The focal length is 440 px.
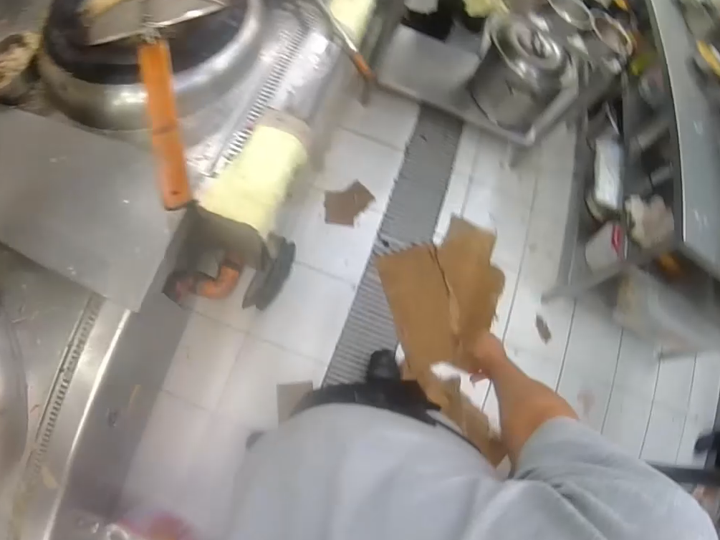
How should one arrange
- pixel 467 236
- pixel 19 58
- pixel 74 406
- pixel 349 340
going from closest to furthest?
pixel 74 406 → pixel 19 58 → pixel 349 340 → pixel 467 236

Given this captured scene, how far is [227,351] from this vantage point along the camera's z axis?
147.0 centimetres

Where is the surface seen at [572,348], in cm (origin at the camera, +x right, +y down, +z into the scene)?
(91.3, 32.5, 169.8)

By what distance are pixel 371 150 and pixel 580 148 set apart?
1.00 metres

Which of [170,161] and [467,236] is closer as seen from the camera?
[170,161]

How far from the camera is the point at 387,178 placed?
1752mm

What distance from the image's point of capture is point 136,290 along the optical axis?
68.6 centimetres

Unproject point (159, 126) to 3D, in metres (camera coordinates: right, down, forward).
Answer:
(-0.266, -0.197, 0.526)

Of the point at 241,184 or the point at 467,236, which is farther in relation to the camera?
the point at 467,236

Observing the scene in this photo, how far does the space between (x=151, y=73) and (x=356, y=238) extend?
115.8cm

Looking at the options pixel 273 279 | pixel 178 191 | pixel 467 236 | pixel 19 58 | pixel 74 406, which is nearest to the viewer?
pixel 178 191

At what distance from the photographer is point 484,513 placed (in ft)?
0.75

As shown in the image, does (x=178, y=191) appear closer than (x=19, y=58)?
Yes

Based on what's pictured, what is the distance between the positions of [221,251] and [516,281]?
1.17 metres

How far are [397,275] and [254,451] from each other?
123.2cm

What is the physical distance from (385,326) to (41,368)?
3.779ft

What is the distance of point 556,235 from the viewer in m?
1.84

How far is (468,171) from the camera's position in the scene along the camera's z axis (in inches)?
71.35

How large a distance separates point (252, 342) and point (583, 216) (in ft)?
4.57

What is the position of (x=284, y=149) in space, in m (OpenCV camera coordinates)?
(-0.139, -0.226, 0.792)

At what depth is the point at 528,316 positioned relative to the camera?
1.71 meters

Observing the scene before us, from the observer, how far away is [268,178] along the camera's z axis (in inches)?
30.22

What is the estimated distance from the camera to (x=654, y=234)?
119.6cm
